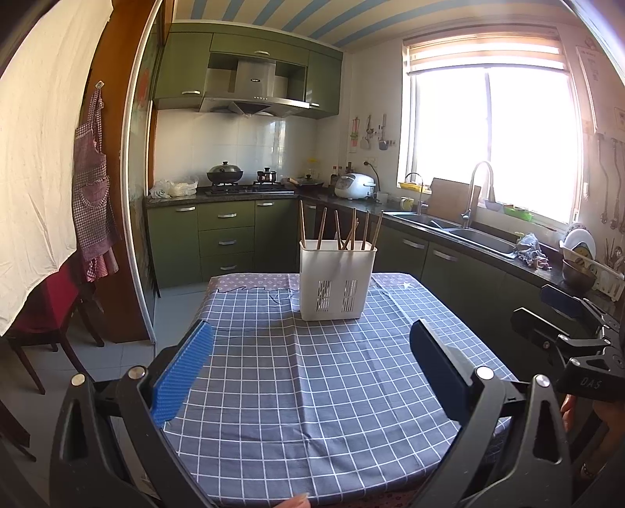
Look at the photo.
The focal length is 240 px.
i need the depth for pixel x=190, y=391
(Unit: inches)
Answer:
Close to 11.0 in.
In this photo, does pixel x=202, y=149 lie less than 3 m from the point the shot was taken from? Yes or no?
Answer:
Yes
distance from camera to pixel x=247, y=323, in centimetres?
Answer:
It's about 46.2 cm away.
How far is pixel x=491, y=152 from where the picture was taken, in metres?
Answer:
1.141 m.
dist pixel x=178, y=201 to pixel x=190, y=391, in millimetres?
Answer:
It's about 1617 mm.
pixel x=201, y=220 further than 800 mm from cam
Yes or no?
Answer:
Yes
